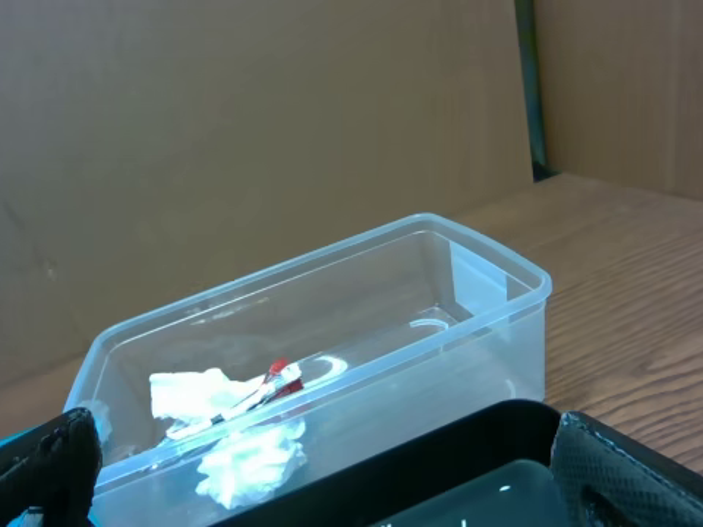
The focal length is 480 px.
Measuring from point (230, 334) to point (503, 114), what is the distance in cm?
48.6

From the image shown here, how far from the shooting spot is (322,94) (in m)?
0.58

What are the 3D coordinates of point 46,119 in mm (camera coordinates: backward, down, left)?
(-490, -156, 330)

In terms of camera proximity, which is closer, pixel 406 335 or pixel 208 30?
pixel 406 335

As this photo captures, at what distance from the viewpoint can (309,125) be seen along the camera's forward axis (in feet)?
1.93

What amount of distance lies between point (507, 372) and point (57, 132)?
20.00 inches

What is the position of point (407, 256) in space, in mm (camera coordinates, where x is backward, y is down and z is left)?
(-454, -6, -53)

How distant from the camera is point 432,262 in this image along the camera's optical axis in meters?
0.45

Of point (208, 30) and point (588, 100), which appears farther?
point (588, 100)

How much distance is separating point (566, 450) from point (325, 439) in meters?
0.21

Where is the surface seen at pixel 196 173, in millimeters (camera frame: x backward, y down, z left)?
(-562, -108, 187)

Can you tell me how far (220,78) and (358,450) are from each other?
1.427ft

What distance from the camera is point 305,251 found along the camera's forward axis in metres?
0.64

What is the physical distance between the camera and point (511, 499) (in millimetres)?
276

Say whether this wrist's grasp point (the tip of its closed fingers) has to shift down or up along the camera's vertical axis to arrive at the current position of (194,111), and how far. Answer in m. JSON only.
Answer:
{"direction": "up", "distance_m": 0.210}

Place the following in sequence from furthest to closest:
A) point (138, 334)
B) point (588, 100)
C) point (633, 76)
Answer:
point (588, 100) → point (633, 76) → point (138, 334)

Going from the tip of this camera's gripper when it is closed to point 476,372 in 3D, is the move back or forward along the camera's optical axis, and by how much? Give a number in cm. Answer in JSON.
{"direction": "forward", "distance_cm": 21.0}

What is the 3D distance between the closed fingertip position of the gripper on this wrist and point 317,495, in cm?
19.9

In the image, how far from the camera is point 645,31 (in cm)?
52.9

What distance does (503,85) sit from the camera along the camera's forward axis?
25.86 inches

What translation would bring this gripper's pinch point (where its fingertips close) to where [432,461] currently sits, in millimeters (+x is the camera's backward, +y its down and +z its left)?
(-186, 82, -53)

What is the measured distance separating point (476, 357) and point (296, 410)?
0.12m

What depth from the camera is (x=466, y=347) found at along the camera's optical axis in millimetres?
286

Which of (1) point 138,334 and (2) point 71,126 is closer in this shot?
(1) point 138,334

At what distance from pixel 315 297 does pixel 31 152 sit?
1.165 ft

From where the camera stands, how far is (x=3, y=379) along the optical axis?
1.854 feet

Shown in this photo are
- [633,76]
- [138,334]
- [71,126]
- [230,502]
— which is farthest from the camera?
[633,76]
